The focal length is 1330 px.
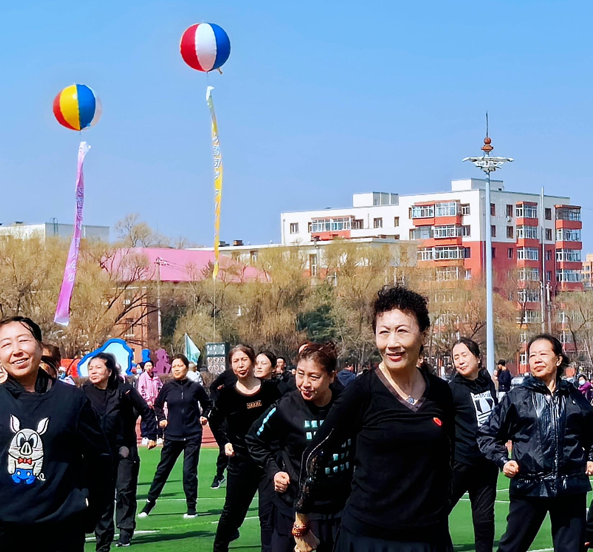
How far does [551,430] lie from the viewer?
8790mm

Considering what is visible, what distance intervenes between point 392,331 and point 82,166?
76.2ft

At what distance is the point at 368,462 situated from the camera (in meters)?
5.32

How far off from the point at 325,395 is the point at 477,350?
3.97 m

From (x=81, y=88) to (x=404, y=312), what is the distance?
22529 millimetres

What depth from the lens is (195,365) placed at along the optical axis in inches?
1289

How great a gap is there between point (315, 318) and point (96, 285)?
1655cm

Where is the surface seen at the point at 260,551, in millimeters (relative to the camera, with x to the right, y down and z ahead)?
(-360, 2784, 13368)

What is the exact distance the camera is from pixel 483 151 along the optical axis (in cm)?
5035

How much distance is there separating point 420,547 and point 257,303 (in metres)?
70.0

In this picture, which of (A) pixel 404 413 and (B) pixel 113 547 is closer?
(A) pixel 404 413

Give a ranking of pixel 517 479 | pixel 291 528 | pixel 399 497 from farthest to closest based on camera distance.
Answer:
pixel 517 479
pixel 291 528
pixel 399 497

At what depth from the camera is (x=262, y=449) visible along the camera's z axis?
8225 mm

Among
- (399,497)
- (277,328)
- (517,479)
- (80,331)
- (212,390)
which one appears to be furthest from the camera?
(277,328)

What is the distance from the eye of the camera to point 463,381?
37.8 feet

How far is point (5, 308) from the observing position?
60.3 metres

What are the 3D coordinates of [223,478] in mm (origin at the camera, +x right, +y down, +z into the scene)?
(-1236, 3425, 22477)

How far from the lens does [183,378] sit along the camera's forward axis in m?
18.4

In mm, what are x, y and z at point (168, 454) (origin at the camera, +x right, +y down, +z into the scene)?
(-1747, 2441, 18229)

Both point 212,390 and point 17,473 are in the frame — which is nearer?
point 17,473

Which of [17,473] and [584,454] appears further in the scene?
[584,454]

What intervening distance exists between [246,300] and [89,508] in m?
69.0

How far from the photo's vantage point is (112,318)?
69707 millimetres
